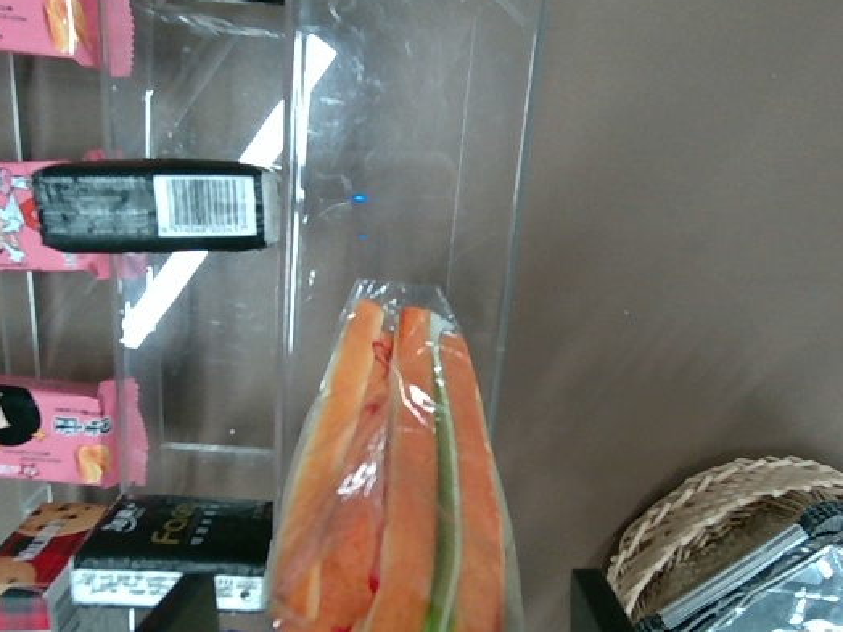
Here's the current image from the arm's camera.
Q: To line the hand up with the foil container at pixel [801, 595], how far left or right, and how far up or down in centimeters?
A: Right 22.0 centimeters / down 10.7 centimeters.
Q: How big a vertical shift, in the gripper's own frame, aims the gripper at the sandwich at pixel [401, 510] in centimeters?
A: Up 2.1 centimeters.
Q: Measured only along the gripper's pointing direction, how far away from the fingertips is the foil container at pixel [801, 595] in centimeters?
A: 19.2 centimeters.
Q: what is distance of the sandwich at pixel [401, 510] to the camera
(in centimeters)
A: 14.2 centimeters.
